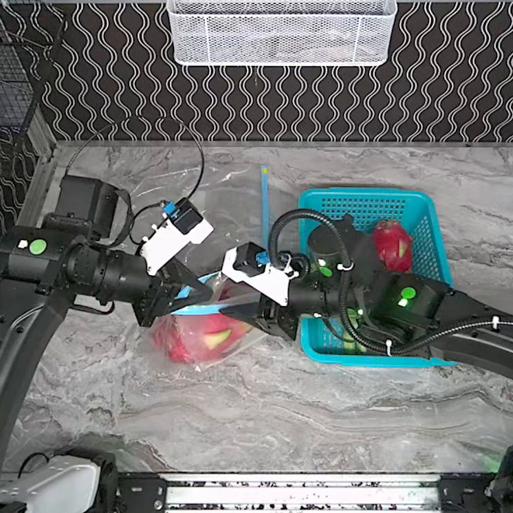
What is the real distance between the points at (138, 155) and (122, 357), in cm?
48.2
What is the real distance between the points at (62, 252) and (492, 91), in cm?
101.3
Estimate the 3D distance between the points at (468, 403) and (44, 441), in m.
0.695
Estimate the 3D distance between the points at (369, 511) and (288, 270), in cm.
44.1
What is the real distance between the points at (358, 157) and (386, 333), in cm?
71.1
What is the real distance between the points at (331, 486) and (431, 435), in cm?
18.2
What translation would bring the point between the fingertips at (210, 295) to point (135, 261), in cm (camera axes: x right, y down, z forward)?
-8.0, -5.3, -7.4
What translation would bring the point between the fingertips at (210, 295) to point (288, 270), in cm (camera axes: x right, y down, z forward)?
10.0, -4.4, -8.0
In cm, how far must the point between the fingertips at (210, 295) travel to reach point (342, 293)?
19.7
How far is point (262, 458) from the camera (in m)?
0.806
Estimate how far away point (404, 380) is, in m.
0.881
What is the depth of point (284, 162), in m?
1.198
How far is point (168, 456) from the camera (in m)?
0.806
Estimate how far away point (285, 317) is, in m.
0.642
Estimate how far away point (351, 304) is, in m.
0.564
